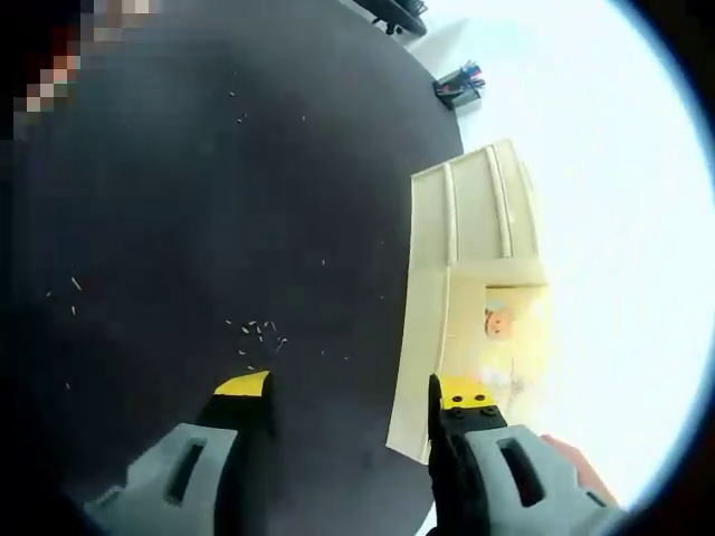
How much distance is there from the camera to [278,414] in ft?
0.495

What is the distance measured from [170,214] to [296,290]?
111mm

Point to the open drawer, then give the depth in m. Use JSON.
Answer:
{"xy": [501, 335], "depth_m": 0.249}

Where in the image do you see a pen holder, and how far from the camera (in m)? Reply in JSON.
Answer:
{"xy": [459, 84], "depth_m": 0.404}

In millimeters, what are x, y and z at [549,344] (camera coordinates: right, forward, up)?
(244, 212, -97)

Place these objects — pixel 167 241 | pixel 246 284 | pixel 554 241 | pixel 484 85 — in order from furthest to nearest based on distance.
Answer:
pixel 484 85 > pixel 554 241 > pixel 246 284 > pixel 167 241

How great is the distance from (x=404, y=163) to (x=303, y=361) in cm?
27.0

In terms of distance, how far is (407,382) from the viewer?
0.226 m

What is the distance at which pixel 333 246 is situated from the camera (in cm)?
20.4

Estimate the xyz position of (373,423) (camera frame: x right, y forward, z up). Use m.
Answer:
(0.019, 0.210, -0.165)

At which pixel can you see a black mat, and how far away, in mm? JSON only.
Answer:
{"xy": [223, 225], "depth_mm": 145}

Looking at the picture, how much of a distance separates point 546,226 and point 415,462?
437 millimetres

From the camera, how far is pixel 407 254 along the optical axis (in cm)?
27.1

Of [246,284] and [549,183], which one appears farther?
[549,183]

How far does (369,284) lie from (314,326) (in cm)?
7.1

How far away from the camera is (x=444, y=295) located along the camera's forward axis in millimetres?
223

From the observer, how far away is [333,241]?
0.204 meters

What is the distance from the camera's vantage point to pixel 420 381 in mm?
214

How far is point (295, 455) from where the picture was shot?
15.1cm

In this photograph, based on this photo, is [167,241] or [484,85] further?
[484,85]
